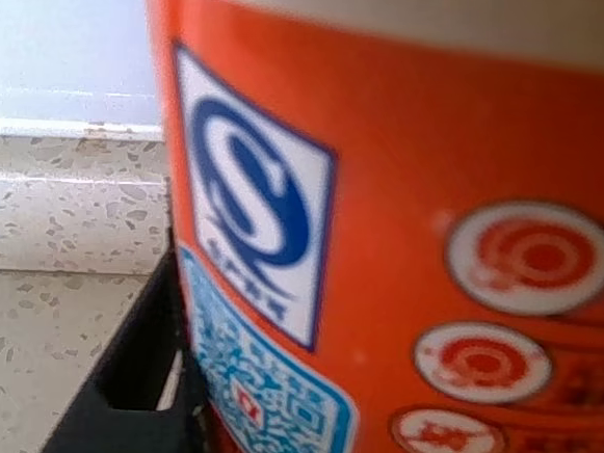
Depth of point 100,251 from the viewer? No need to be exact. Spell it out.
nineteen centimetres
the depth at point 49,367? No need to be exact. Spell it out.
eighteen centimetres
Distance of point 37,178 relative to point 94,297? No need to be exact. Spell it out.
four centimetres
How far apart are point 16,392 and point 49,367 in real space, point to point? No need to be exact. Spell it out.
one centimetre
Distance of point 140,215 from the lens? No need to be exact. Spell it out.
seventeen centimetres
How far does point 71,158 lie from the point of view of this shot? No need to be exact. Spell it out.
seventeen centimetres
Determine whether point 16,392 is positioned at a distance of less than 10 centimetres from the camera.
no
